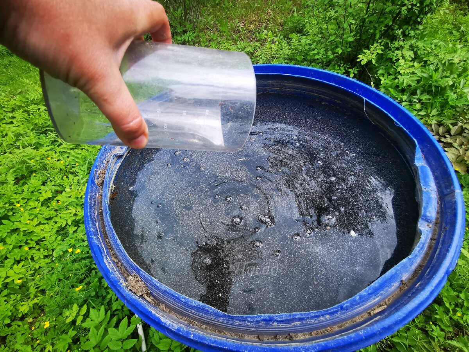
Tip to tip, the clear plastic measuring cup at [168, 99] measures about 145 mm.
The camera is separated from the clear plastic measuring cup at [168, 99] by 218 mm.
